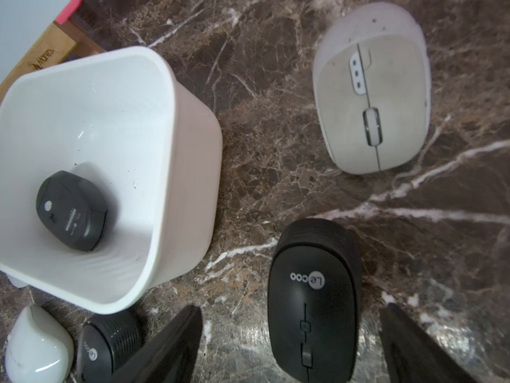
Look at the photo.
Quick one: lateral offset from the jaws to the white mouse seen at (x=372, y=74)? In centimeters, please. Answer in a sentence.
For the fingers to line up with the white mouse seen at (x=372, y=74), the hand should shift 4 cm to the right.
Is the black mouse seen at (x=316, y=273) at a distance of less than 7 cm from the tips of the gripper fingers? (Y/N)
Y
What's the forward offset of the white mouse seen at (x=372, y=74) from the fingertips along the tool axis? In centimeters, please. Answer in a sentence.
Counting only the direction the gripper points, the white mouse seen at (x=372, y=74) is ahead of the jaw tips by 7 cm.
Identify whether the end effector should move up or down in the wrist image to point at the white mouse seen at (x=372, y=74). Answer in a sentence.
Aiming the end effector at the white mouse seen at (x=372, y=74) requires, in the camera image, a move up.
